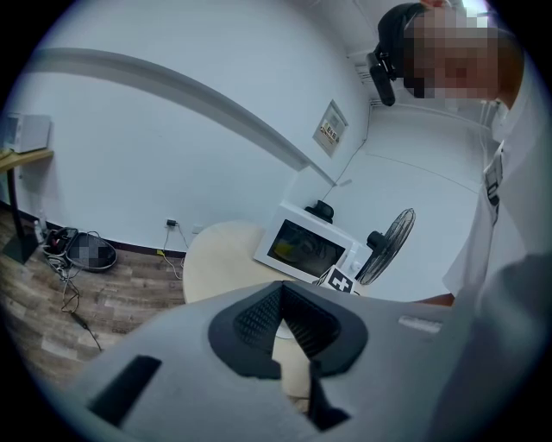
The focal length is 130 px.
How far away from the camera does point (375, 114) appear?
1457 millimetres

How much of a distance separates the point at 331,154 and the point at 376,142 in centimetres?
84.9

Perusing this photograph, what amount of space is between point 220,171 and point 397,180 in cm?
199.9

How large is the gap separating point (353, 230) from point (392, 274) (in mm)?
720

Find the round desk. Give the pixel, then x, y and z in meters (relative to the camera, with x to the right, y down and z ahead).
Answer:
[211,260], at (-0.224, 0.140, 0.404)

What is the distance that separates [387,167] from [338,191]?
2.480 feet

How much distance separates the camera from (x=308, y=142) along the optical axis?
1.19 meters

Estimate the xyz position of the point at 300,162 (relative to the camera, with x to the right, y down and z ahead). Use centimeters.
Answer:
(26.3, -65.5, 142.4)

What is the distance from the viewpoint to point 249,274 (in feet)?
1.43

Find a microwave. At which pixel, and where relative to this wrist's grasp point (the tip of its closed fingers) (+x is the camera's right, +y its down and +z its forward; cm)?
[304,247], offset (9.6, 5.4, 37.6)

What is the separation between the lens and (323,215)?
1689 millimetres

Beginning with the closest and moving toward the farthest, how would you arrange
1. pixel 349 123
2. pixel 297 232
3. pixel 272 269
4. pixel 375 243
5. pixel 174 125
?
pixel 297 232
pixel 272 269
pixel 174 125
pixel 375 243
pixel 349 123

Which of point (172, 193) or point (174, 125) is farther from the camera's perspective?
point (172, 193)

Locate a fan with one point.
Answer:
(390, 242)

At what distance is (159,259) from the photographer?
969mm

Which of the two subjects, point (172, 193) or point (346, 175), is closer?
point (172, 193)

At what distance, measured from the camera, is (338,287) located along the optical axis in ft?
0.70

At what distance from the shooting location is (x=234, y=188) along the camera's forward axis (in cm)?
117.2

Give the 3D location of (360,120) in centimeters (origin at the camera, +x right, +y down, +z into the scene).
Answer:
(122.1, -145.4, 144.3)

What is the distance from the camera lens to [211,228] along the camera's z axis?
59.1 centimetres
